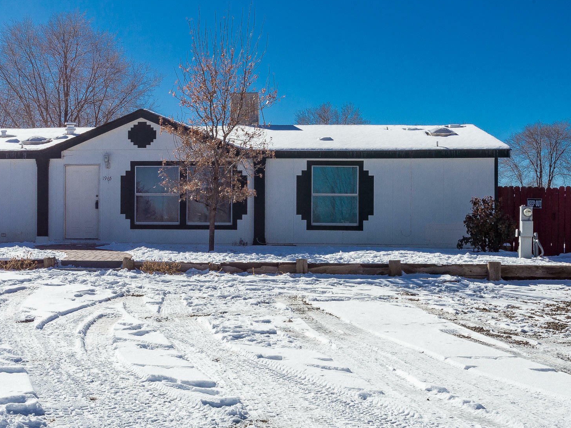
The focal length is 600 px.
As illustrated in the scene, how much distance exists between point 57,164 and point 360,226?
7681mm

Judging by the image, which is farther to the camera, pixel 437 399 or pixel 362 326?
pixel 362 326

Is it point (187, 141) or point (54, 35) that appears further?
point (54, 35)

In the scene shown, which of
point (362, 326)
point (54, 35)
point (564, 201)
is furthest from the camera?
point (54, 35)

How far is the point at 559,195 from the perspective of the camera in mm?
15403

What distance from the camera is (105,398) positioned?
3.81 meters

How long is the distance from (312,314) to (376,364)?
2.08m

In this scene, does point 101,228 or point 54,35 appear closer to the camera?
point 101,228

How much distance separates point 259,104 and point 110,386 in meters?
10.8

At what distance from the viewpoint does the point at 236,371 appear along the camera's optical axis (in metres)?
4.63

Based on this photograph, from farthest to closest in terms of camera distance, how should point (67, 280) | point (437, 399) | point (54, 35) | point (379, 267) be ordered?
1. point (54, 35)
2. point (379, 267)
3. point (67, 280)
4. point (437, 399)

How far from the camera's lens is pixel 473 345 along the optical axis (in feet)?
19.2

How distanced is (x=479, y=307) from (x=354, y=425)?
4.93 m

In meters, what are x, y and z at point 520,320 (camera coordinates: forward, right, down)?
(7.39, 2.62, 1.21)

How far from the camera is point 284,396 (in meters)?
4.09

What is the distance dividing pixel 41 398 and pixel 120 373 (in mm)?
788

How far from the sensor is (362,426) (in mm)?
3622

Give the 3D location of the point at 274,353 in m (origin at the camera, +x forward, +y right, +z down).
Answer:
(5.18, -0.11, 1.19)

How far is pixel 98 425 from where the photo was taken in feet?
10.9

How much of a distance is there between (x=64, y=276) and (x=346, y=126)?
10525mm

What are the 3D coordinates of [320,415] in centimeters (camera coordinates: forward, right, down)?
(377, 20, 124)

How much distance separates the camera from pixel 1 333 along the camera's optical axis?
5425 millimetres

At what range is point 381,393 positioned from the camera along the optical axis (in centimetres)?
425
